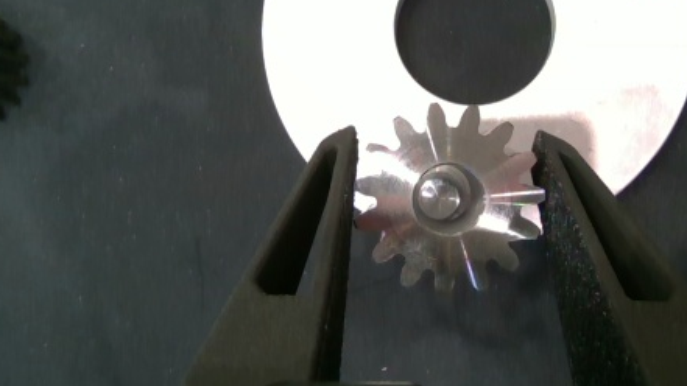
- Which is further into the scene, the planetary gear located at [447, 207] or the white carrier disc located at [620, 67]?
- the white carrier disc
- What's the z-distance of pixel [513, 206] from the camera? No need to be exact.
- 0.11 metres
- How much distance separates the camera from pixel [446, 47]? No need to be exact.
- 0.16 metres
